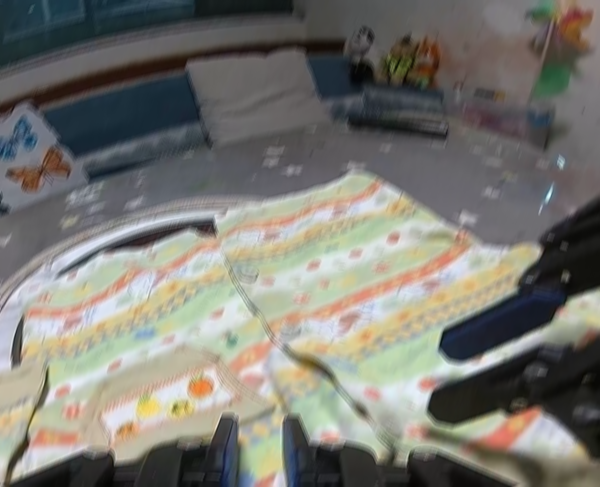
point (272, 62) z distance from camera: 1.87 meters.
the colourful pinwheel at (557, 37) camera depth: 1.22 meters.
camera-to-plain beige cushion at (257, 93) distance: 1.83 meters.
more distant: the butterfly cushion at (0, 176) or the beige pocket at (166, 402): The butterfly cushion.
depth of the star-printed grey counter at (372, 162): 0.50 meters.
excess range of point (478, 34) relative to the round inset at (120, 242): 1.31 meters.
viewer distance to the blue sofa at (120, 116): 1.68 meters.
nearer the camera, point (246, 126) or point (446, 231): Point (446, 231).
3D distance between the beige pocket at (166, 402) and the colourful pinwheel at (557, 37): 1.70 meters.
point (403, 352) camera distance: 0.21 meters.
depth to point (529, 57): 1.49 meters.
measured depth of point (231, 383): 0.20 meters.
